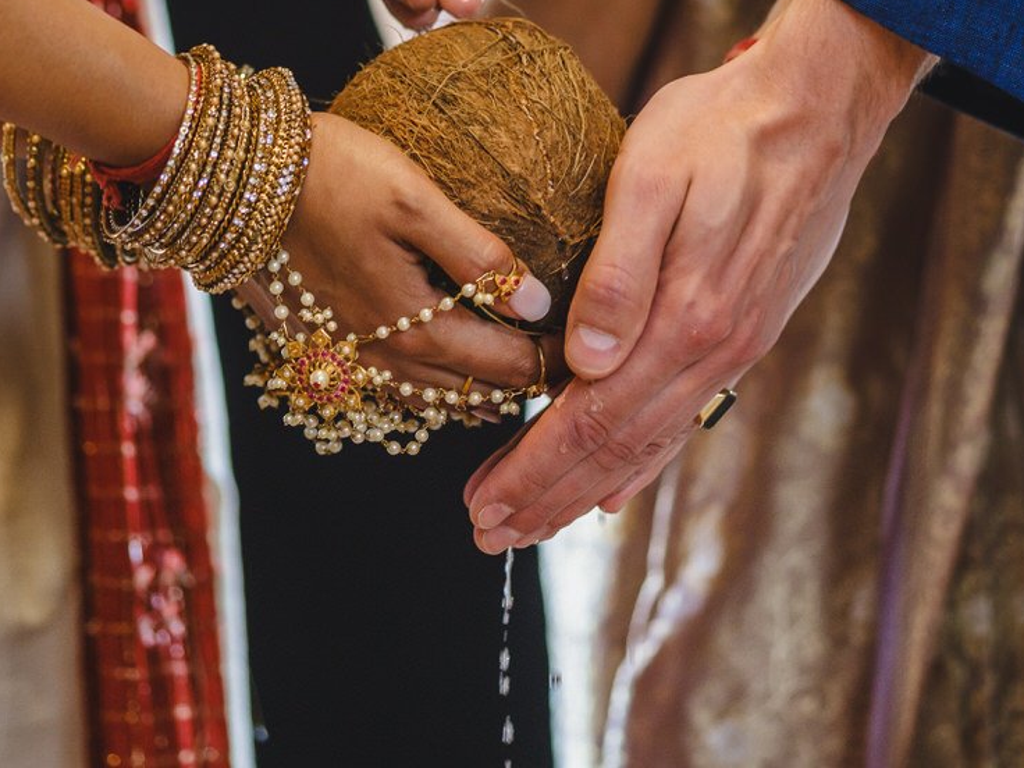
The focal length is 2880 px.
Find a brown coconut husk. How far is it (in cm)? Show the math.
Pixel: (500, 137)
Opposite edges: (408, 41), (596, 233)
Apparent size = sqrt((596 - 408)^2 + (233 - 41)^2) = 269 px
Real size ≈ 8.4 cm
Distance from the camera = focal length * real size / apparent size = 2880 * 8.4 / 269 = 89.9 cm
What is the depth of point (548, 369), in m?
0.925
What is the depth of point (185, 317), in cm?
116.3
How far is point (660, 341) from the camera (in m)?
0.921
